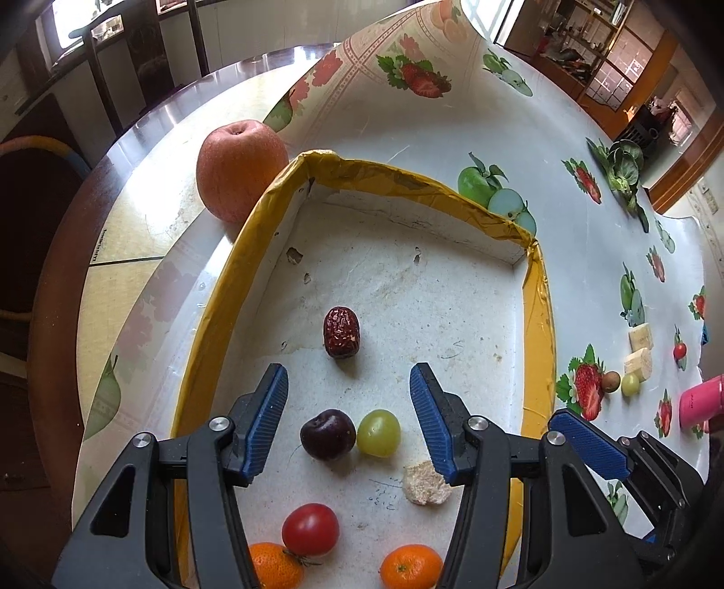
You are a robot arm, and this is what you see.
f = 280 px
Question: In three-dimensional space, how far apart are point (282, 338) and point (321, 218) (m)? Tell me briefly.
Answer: Straight-line distance, point (282, 338) to point (321, 218): 0.088 meters.

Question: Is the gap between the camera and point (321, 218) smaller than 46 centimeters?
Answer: Yes.

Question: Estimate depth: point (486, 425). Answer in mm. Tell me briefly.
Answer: Seen from the camera, point (486, 425) lies at a depth of 70 millimeters.

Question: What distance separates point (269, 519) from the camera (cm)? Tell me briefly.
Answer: From the viewpoint of this photo, point (269, 519) is 11.8 centimeters away.

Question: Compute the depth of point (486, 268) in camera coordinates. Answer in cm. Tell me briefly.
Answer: The depth of point (486, 268) is 19.7 centimeters.

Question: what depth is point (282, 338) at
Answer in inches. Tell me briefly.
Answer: Along the camera's viewing axis, point (282, 338) is 6.3 inches out.

